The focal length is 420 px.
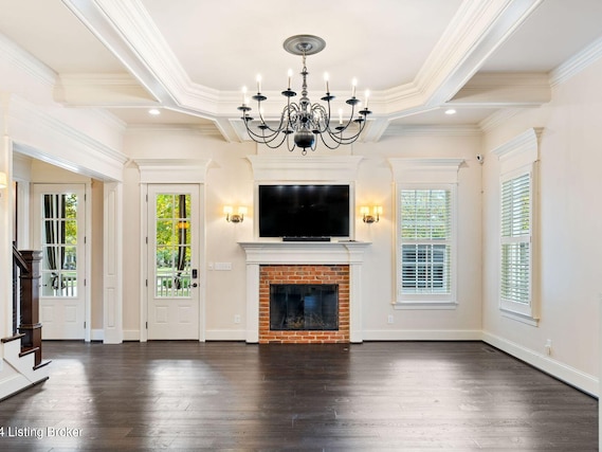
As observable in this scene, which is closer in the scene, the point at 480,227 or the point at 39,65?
the point at 39,65

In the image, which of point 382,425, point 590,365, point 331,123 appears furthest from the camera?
point 331,123

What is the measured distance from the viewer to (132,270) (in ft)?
20.6

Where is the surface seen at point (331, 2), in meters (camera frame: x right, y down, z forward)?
(0.24, -1.75, 3.26)

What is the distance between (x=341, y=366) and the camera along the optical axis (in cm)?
483

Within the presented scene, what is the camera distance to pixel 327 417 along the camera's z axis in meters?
3.38

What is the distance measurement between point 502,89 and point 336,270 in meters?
3.19

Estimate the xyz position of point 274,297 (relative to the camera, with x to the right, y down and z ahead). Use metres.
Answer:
(-0.39, 1.07, 6.21)

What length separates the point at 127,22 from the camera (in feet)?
10.9

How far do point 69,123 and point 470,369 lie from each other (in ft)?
17.5

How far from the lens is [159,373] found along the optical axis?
181 inches

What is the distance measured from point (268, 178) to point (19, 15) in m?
3.53

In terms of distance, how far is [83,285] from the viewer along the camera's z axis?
20.6 feet

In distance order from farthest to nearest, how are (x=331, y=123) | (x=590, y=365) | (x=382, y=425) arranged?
(x=331, y=123)
(x=590, y=365)
(x=382, y=425)

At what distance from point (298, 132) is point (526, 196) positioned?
10.2 ft

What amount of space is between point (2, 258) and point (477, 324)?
19.6 ft

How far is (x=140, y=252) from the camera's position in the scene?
6272 millimetres

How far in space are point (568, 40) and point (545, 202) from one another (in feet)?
5.58

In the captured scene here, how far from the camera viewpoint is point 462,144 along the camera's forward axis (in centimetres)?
630

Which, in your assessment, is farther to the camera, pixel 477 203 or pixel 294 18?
pixel 477 203

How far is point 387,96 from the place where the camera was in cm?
508

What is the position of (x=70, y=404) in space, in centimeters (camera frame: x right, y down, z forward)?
(-204, 158, 369)
